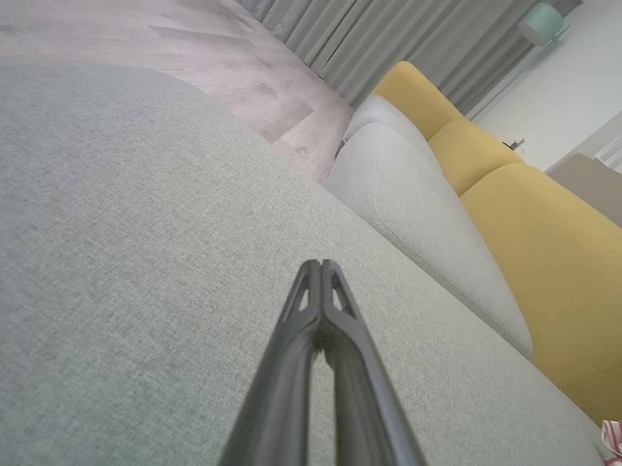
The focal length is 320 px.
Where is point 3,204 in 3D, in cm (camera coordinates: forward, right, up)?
(14.6, -14.4, 1.3)

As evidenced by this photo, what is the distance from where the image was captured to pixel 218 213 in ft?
0.763

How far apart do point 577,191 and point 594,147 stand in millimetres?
377

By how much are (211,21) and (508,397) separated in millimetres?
2503

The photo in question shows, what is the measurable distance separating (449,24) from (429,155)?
82.34 inches

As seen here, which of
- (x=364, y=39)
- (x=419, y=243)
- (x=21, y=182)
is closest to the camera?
(x=21, y=182)

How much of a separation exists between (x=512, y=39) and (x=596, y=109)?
1849mm

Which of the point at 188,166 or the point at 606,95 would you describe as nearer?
the point at 188,166

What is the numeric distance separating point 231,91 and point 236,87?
9.8 cm

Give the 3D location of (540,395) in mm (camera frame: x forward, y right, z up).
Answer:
(383, 297, -211)

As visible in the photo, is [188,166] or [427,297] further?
[427,297]

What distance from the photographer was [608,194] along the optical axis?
4.137 feet

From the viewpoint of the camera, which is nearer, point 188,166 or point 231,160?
point 188,166

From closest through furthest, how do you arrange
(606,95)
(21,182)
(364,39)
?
(21,182) → (606,95) → (364,39)

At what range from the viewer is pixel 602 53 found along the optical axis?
196.3cm

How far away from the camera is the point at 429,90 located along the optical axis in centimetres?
258.2

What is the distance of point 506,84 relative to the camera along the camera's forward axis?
298.0cm

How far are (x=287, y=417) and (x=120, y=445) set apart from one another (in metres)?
0.101

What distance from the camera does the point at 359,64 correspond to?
10.931ft

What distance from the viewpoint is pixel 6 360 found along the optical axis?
111 millimetres

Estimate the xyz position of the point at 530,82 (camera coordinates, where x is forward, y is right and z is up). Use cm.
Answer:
(258.7, 183.6, 126.2)

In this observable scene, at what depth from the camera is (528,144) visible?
1.996 metres

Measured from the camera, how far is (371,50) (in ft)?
10.674
